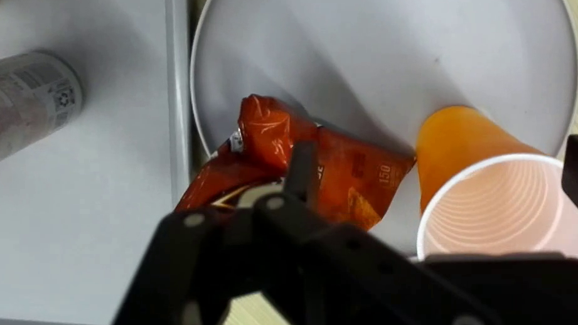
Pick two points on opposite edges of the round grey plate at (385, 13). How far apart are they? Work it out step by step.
Real size ≈ 24.3 cm
Edges: (201, 18), (570, 22)
Apparent size = √((570 - 201)² + (22 - 18)²) = 369 px
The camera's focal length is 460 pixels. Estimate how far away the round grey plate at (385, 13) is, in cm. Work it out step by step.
Distance = focal length · real size / apparent size = 460 · 24.3 / 369 = 30.3 cm
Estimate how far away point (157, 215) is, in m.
0.358
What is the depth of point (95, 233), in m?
0.364
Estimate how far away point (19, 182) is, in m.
0.351
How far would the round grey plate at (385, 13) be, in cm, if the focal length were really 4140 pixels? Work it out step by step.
Distance = focal length · real size / apparent size = 4140 · 24.3 / 369 = 272.6 cm
